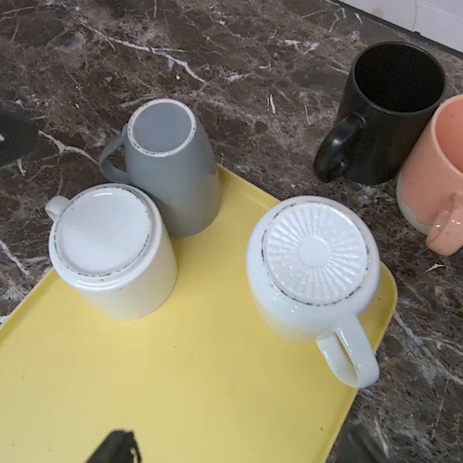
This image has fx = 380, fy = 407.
the black mug at (x=395, y=86) compared to the small grey mug at (x=171, y=168), nearer - The small grey mug
breadth of the small white mug at (x=108, y=245) - 3.2 in
distance camera to the yellow tray - 11.8 in
the small white mug at (x=108, y=245) depth estimate - 10.6 in
